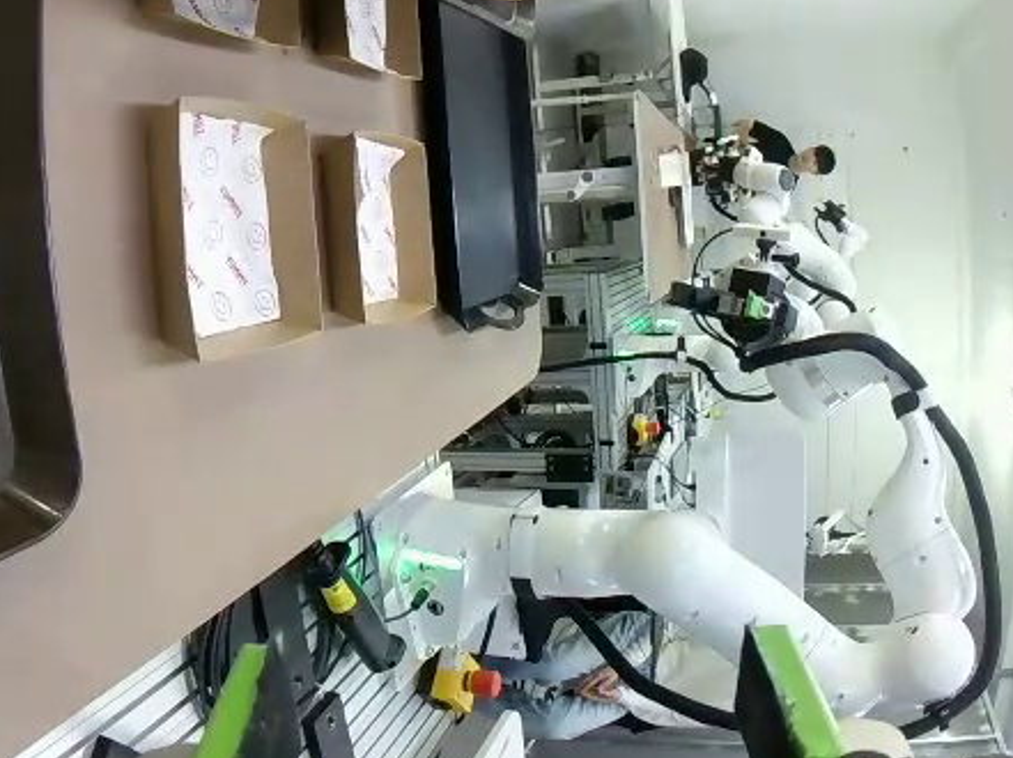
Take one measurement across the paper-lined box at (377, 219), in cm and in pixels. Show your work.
True size ≈ 15.8 cm
Opposite edges: (371, 131), (384, 323)
Size in pixels = √((384 - 371)² + (323 - 131)²) = 192 px
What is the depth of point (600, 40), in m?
4.270
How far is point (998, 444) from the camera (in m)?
3.705
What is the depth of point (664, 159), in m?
2.497
